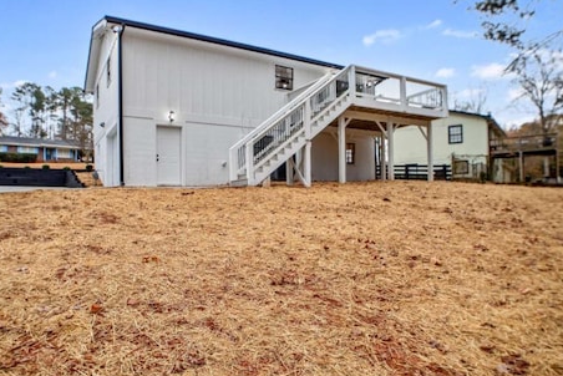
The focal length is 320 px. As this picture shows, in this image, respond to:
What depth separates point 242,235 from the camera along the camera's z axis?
4.72m

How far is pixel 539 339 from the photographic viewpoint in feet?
9.03

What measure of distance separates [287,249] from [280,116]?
20.4 ft

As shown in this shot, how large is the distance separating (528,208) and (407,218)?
341 cm

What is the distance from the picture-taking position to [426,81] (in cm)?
1315

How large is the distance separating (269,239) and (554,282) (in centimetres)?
332

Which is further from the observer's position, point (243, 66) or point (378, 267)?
point (243, 66)

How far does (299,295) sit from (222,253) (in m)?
1.30

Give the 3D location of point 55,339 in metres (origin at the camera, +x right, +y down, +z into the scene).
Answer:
(-1.61, 1.08, 2.06)

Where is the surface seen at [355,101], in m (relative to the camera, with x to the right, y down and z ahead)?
(2.38, -2.88, 11.02)

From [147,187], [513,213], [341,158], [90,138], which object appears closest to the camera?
[513,213]

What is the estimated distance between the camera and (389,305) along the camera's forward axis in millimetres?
3065

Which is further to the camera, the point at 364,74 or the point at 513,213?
the point at 364,74

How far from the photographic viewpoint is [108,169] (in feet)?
37.4

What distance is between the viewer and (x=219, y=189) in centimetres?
848

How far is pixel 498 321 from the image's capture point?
9.73 feet

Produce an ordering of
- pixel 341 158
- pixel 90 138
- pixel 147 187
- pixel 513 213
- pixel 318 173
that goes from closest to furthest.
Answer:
pixel 513 213, pixel 147 187, pixel 341 158, pixel 318 173, pixel 90 138

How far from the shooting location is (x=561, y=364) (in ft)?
8.02

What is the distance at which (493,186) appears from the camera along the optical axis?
12.9m

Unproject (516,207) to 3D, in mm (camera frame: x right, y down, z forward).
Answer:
(5315, 458, 7956)

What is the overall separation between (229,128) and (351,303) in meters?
9.86

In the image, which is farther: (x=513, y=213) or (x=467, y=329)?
(x=513, y=213)

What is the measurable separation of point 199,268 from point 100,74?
13.3 meters
